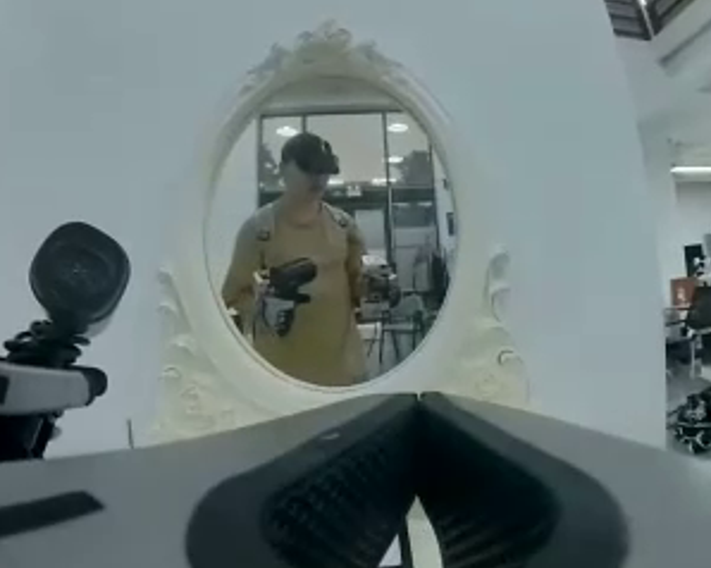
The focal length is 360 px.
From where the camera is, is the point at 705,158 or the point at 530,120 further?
the point at 705,158

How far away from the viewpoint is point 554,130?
0.594 metres

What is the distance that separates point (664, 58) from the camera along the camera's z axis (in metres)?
1.832

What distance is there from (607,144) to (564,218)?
0.211 m

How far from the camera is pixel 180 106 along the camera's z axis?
24.36 inches

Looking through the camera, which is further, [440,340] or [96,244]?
[440,340]

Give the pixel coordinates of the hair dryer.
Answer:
[77, 278]

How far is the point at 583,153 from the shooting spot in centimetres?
59.7

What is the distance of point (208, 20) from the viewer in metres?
0.610

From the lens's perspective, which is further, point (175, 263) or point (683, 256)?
point (683, 256)

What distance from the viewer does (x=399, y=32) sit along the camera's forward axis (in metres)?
0.587

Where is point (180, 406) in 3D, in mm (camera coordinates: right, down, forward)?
(-316, 224, 641)

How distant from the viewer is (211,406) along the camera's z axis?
0.635 metres

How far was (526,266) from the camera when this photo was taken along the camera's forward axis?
1.962ft

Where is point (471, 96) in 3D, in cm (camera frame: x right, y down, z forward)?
(21.0, -34.9, 59.0)

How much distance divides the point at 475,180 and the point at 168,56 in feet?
2.165

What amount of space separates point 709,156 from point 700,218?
0.855m

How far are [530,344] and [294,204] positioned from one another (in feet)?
1.636
